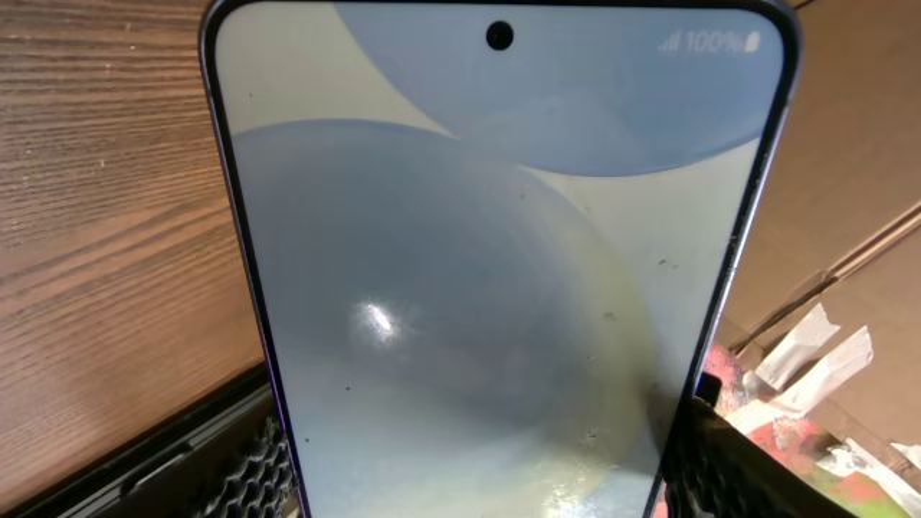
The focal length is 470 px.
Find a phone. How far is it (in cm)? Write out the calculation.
Position in the image: (490, 289)
Edges: (246, 259), (737, 259)
Span in pixels = 737 - 246 = 491 px
Actual span ≈ 8.1 cm
Depth = focal length × actual span / span in pixels = 470 × 8.1 / 491 = 7.8 cm
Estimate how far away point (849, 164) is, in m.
0.682
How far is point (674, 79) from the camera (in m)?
0.064
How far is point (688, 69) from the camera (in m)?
0.063
